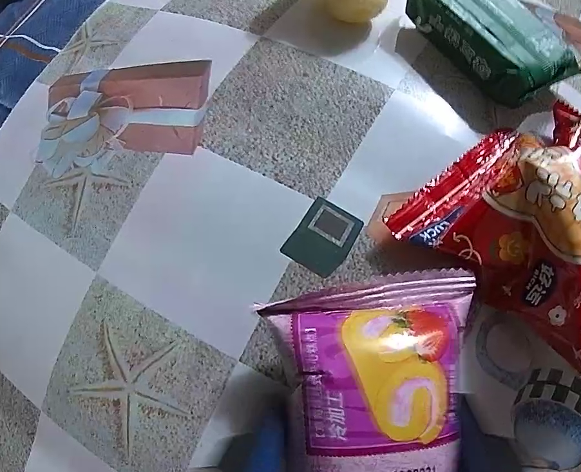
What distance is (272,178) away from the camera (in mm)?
145

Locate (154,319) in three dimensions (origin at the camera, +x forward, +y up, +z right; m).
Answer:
(0.134, -0.028, -0.049)

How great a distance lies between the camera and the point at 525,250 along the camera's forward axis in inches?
4.22

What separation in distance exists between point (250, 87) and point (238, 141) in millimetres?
27

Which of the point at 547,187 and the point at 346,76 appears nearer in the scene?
the point at 547,187

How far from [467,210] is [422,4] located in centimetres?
10.3

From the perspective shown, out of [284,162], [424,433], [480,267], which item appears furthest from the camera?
[284,162]

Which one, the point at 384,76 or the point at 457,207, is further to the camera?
the point at 384,76

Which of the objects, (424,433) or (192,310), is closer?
(424,433)

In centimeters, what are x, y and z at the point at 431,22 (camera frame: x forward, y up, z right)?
(15.1, 9.9, 5.7)

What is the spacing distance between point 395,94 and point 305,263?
0.080 m

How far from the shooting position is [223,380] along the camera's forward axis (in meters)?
0.126

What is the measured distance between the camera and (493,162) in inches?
5.18

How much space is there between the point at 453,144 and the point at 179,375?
133 millimetres

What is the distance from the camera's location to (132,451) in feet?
0.395

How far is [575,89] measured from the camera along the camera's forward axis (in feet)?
0.498

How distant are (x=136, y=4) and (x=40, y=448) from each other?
0.728ft

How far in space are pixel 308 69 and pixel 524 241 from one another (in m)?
0.111

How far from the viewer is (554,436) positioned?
108 mm

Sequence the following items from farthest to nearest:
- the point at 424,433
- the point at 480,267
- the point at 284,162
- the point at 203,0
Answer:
the point at 203,0
the point at 284,162
the point at 480,267
the point at 424,433

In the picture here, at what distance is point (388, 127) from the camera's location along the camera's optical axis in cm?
14.9

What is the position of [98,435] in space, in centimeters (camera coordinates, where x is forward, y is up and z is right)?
(12.3, -6.9, -7.6)

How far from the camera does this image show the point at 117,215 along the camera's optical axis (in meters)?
0.147
